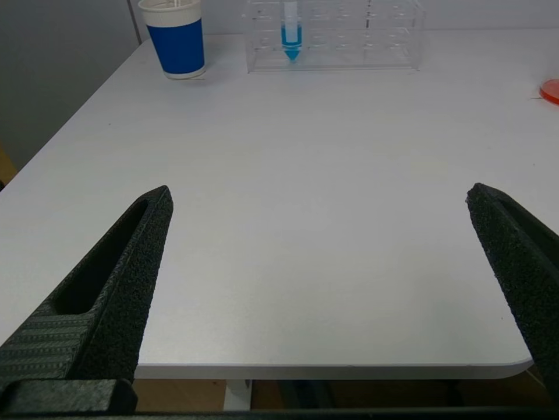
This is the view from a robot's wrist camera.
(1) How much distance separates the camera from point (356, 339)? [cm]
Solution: 22.0 cm
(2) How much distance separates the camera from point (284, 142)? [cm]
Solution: 38.6 cm
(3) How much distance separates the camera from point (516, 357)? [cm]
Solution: 20.3 cm
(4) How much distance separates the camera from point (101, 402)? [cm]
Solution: 5.9 cm
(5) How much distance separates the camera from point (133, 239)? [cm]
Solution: 9.6 cm
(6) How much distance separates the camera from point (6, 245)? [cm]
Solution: 30.0 cm
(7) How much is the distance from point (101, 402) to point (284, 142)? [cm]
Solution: 34.3 cm
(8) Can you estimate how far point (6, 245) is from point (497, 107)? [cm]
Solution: 49.6 cm
